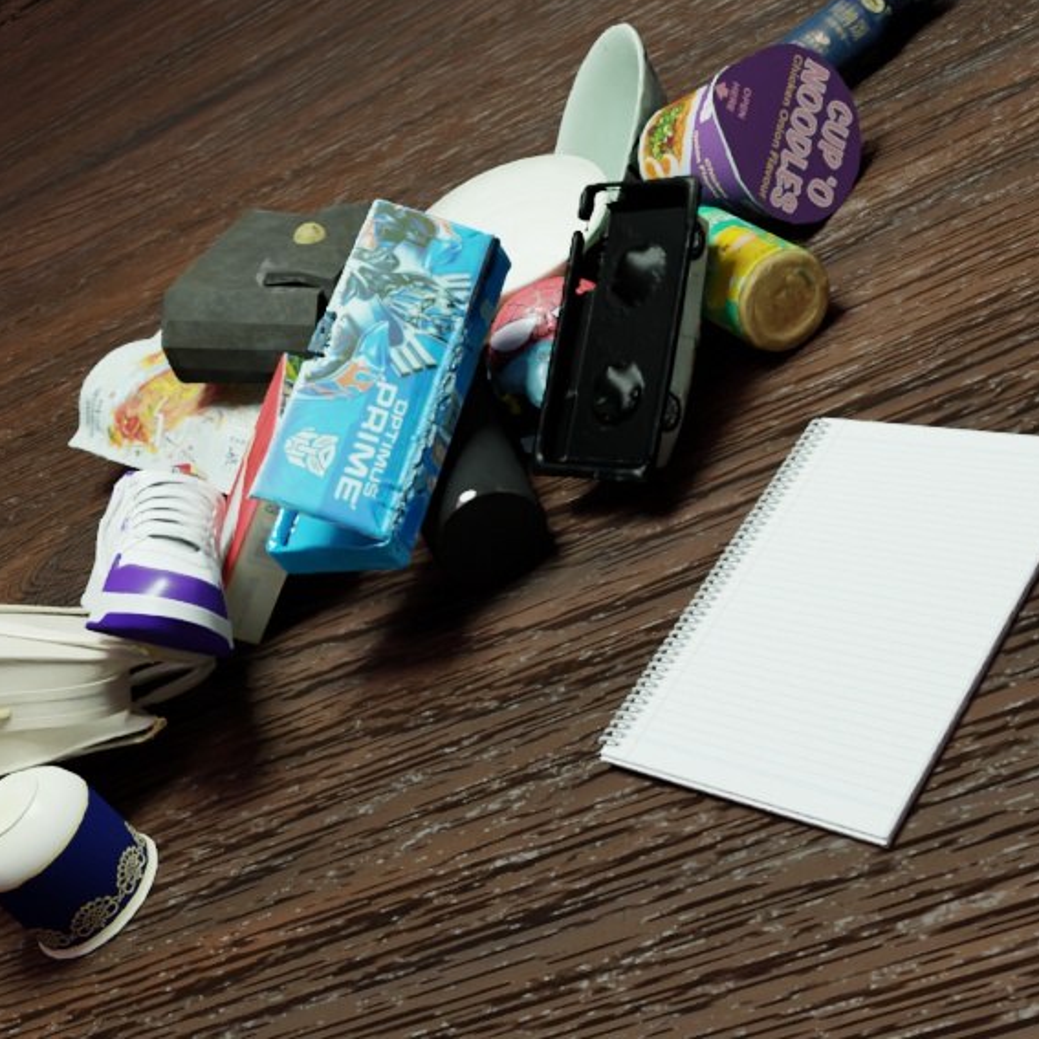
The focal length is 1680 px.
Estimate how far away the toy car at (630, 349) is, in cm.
104.3
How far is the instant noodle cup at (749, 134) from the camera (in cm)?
118.0
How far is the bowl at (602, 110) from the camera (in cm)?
130.7
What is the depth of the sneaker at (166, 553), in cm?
106.1
